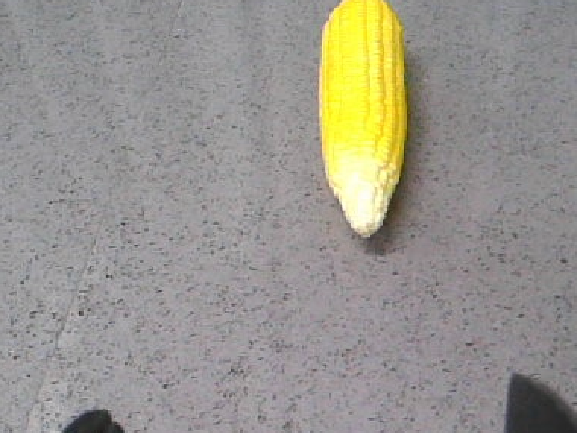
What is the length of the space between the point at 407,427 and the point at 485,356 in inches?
2.01

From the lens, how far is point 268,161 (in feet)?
1.403

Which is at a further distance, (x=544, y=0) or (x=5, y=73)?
(x=544, y=0)

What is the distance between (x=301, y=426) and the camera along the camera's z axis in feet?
0.995

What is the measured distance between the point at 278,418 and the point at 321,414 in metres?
0.018

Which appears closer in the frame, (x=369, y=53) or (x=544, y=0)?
(x=369, y=53)

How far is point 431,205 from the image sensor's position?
0.395 m

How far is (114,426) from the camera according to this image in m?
0.109

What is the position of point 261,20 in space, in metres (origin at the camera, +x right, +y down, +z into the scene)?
(-0.019, -0.139, 0.542)

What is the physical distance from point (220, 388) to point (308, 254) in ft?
0.285

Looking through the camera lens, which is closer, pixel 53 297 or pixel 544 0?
pixel 53 297

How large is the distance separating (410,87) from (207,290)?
0.663 ft

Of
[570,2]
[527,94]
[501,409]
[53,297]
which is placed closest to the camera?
[501,409]

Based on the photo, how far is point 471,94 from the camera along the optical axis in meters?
0.466

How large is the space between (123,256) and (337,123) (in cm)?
12.8

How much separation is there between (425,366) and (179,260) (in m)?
0.133

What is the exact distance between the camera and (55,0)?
57.2 cm

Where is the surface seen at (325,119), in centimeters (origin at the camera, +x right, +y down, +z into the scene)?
(2.0, -5.1, 39.8)

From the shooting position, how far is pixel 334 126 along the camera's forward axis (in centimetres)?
38.6

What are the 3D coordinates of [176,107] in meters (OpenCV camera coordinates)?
(-0.069, -0.067, 0.469)

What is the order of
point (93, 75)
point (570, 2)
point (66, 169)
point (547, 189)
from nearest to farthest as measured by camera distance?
point (547, 189) < point (66, 169) < point (93, 75) < point (570, 2)

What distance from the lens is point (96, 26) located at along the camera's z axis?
21.35 inches

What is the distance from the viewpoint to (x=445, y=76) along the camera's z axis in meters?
0.482
